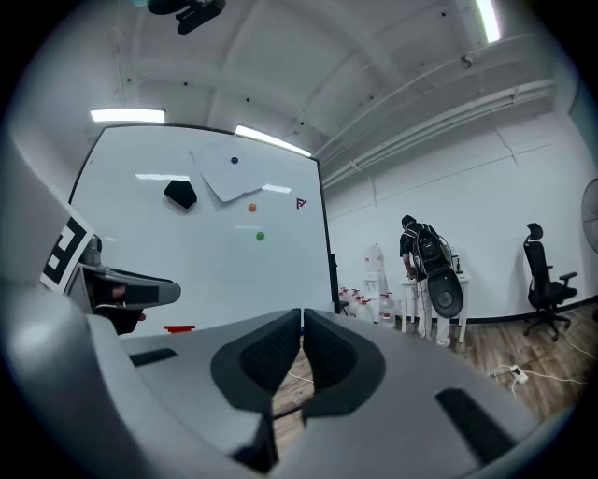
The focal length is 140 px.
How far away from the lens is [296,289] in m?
0.57

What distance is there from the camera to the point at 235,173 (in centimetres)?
52.4

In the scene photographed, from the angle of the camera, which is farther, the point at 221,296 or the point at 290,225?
the point at 290,225

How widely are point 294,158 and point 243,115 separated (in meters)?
2.52

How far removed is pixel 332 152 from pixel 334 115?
76.4cm

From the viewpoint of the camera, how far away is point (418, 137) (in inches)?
58.08

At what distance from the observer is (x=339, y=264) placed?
10.201 feet

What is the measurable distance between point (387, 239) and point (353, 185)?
4.684ft

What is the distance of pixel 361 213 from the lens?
2.81 m

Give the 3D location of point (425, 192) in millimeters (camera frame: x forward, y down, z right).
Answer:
(1777, -749, 1997)

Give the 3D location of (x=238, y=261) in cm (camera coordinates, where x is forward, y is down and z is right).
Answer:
(47.7, 8.1, -22.3)

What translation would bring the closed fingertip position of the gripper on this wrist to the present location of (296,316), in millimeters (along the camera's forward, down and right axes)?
(-10, 4, 4)

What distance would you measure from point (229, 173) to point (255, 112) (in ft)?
8.61

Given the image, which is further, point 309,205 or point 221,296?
point 309,205

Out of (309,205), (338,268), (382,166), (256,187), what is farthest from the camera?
(338,268)

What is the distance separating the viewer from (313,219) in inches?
27.43

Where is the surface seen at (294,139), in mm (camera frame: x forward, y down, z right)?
(2773, -2205, -144)

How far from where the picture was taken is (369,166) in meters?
2.65

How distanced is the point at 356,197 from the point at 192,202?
3.07 metres

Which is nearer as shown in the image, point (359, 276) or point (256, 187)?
point (256, 187)

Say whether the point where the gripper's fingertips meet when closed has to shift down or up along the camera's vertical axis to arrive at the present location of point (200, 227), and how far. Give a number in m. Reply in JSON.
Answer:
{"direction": "up", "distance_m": 0.091}

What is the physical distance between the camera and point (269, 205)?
58.3cm

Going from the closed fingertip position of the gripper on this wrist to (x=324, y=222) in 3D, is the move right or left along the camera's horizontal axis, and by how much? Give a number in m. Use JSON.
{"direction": "right", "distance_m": 0.130}

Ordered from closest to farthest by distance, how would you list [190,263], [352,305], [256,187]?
[190,263] → [256,187] → [352,305]

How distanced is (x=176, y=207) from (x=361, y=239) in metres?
2.88

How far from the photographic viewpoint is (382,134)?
2.12 metres

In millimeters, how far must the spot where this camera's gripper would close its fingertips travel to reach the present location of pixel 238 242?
442
